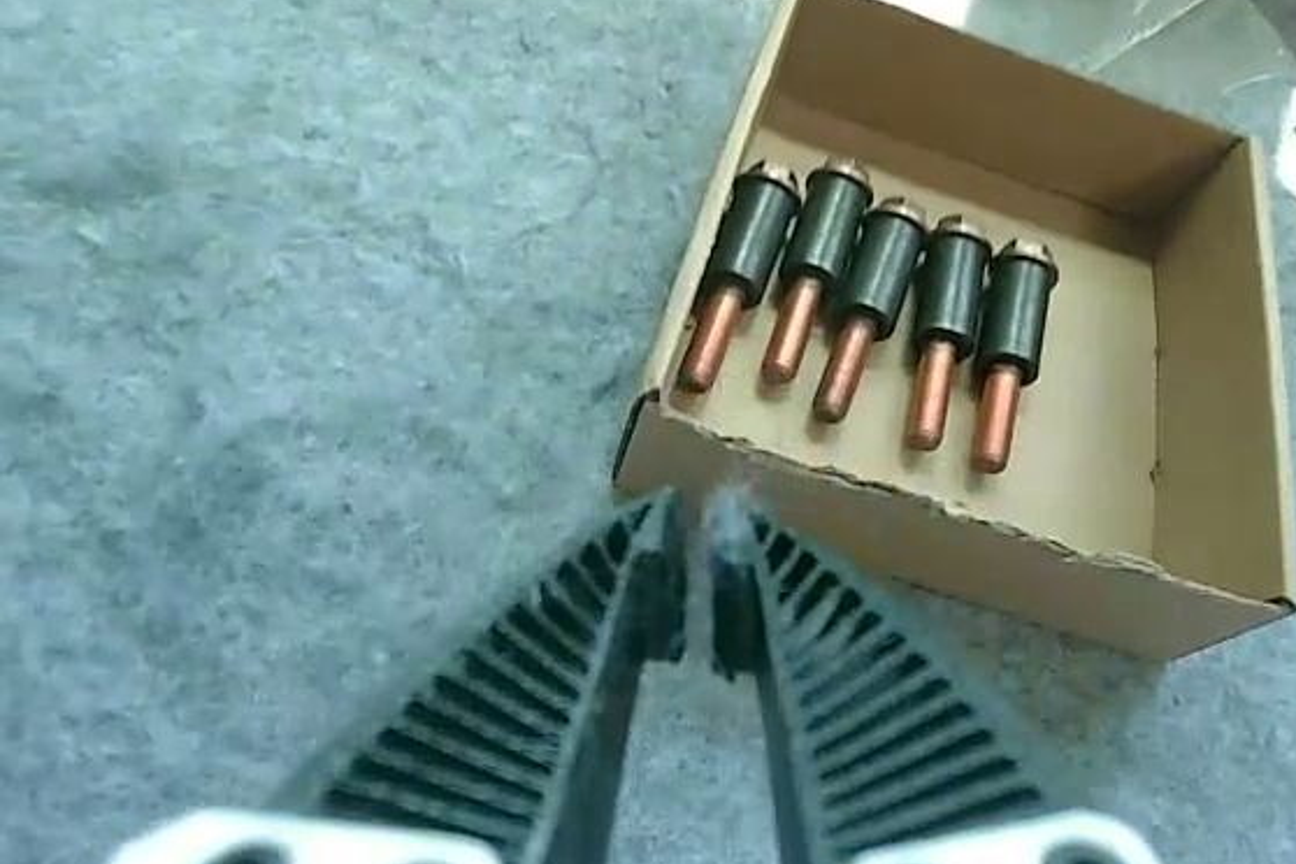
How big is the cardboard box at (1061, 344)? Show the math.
Physical size ≈ 14.9 cm
Edge pixels: (697, 226), (1284, 417)
Size in the image = √((1284 − 697)² + (417 − 226)²) = 617 px
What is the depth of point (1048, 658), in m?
0.263
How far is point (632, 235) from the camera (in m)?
0.297
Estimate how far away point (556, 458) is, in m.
0.255
